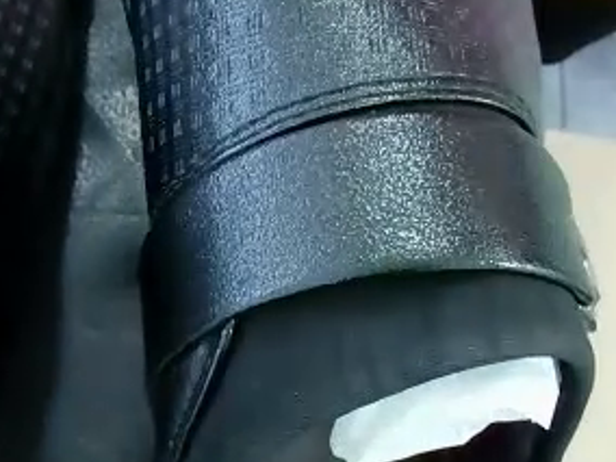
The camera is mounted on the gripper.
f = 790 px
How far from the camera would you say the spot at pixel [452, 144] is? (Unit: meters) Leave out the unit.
0.111

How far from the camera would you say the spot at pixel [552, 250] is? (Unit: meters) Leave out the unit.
0.112

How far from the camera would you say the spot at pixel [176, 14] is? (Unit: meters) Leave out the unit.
0.130

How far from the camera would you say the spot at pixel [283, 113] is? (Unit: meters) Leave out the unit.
0.113

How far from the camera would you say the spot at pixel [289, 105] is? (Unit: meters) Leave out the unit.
0.113

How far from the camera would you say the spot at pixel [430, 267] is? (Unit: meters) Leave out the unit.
0.103

